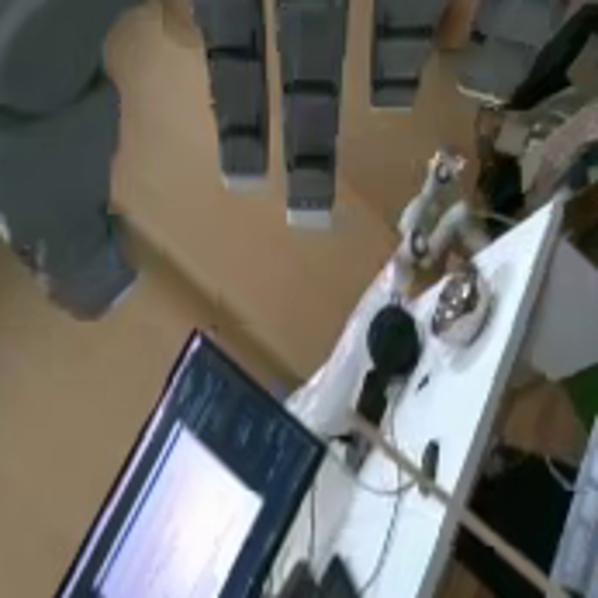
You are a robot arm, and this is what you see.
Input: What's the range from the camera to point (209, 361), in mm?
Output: 961
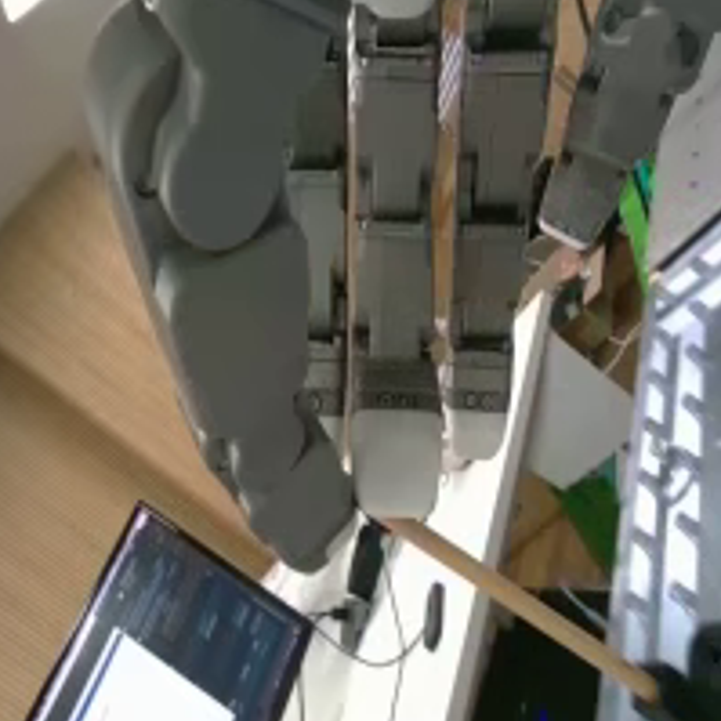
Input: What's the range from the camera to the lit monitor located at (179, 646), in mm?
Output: 752
